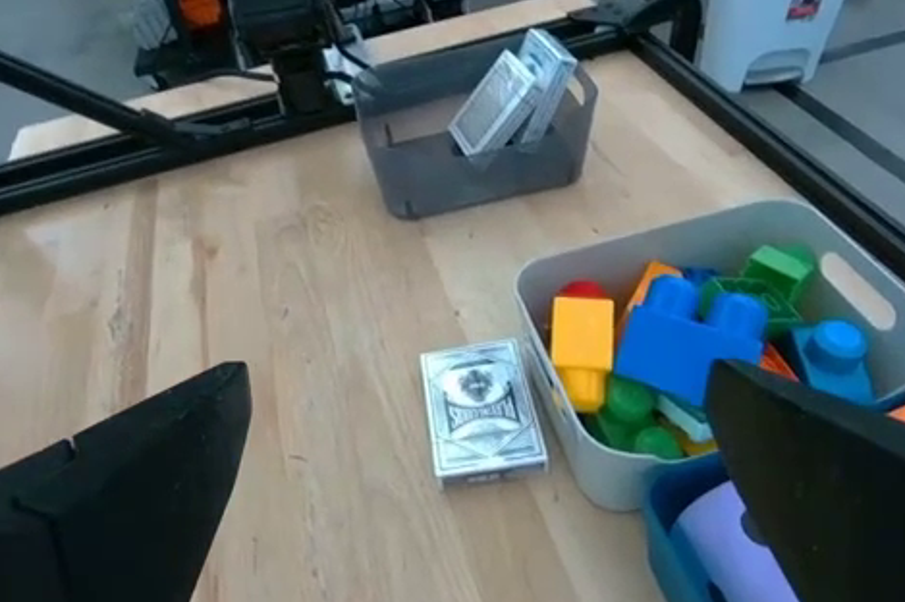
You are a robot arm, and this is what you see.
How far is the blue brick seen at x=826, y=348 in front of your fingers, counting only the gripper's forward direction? 20.6 centimetres.
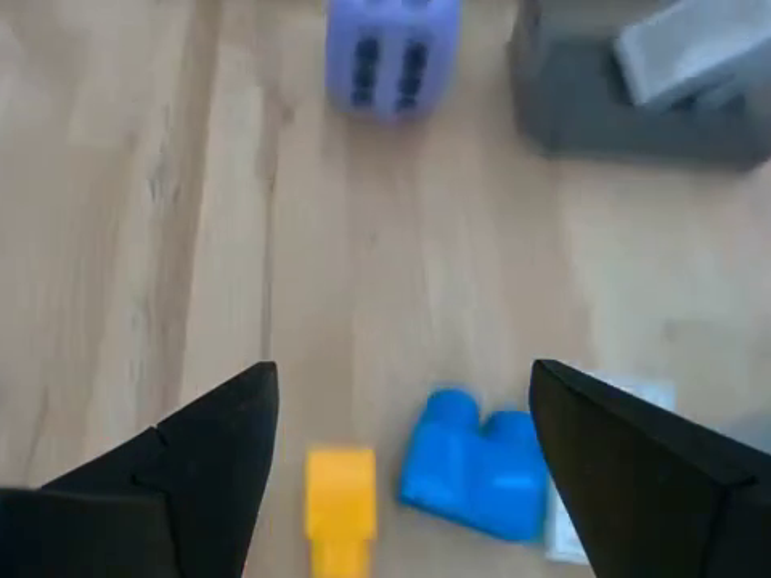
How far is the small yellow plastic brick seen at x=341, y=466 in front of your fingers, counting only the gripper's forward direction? 9.7 centimetres.
